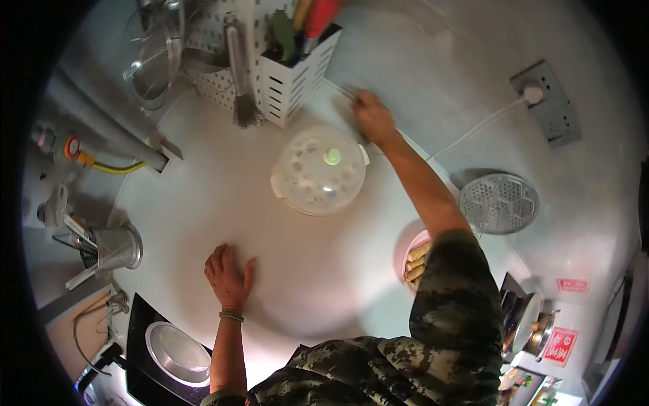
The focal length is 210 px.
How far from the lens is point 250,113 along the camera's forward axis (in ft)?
1.135

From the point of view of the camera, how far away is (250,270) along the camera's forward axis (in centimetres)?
40.3

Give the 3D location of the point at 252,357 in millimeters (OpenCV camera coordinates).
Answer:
(-216, 379, 394)

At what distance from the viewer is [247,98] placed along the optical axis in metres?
0.306

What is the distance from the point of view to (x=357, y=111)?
390 millimetres

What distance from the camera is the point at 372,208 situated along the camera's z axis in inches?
20.03

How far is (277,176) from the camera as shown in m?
0.324

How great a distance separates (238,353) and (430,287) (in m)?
0.359

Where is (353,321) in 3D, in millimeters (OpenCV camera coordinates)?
(40, 283, 466)

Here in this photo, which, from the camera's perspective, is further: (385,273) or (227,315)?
(385,273)

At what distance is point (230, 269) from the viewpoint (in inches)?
14.60

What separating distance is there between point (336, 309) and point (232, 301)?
24.3 cm

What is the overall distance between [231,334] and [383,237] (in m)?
0.417

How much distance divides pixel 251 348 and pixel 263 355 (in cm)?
3.7

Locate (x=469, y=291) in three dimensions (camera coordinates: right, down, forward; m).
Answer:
(0.145, 0.090, 0.181)

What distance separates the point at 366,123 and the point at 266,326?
19.93 inches

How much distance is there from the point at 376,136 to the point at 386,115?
0.054m

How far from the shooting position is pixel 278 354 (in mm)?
410

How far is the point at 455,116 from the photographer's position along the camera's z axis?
0.347 meters

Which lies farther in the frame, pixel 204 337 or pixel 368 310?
pixel 368 310
